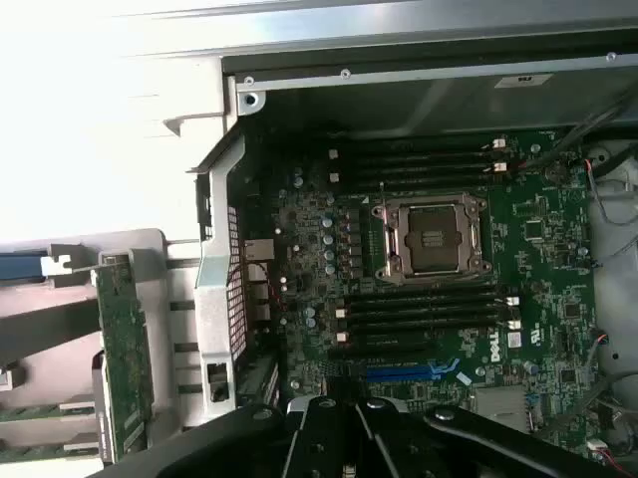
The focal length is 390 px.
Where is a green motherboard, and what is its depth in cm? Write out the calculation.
Pixel: (490, 338)
Edges: (272, 299), (592, 277)
Span in pixels = √((592 − 272)² + (299 − 277)²) = 321 px
Real span ≈ 28.7 cm
Distance from the camera = focal length × real span ÷ span in pixels = 390 × 28.7 ÷ 321 = 34.9 cm
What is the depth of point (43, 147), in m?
0.37
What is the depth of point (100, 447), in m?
0.29
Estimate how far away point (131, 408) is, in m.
0.31
